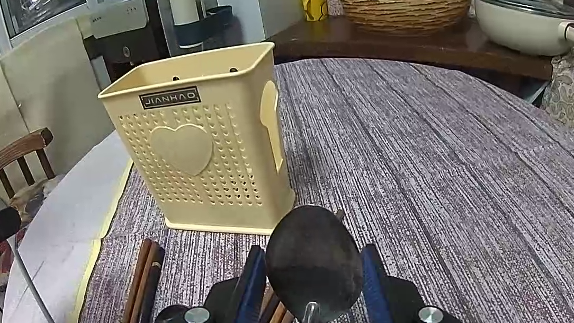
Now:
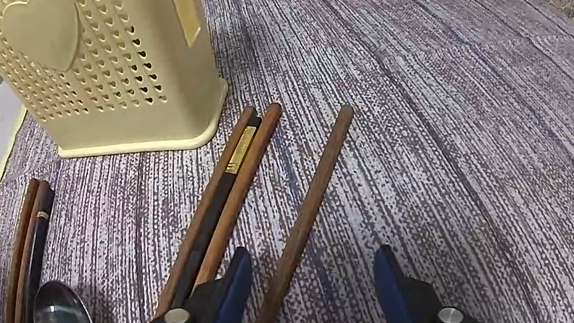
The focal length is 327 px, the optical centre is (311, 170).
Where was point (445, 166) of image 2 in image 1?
[430, 254]
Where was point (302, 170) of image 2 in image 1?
hidden
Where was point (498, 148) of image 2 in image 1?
[470, 242]
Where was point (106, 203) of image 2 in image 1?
[210, 263]
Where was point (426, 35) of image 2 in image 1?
[435, 159]
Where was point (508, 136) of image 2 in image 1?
[480, 233]
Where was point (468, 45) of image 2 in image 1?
[465, 166]
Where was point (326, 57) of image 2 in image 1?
[362, 178]
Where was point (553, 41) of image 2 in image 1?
[538, 151]
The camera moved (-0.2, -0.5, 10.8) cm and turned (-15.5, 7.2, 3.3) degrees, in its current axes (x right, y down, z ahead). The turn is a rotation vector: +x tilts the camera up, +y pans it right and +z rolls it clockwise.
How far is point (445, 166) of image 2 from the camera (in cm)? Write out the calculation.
In image 1: (430, 254)
Lens distortion: too large to triangulate
Depth: about 15.8 cm
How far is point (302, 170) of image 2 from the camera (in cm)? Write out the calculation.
In image 1: hidden, so can't triangulate
Depth: about 16.3 cm
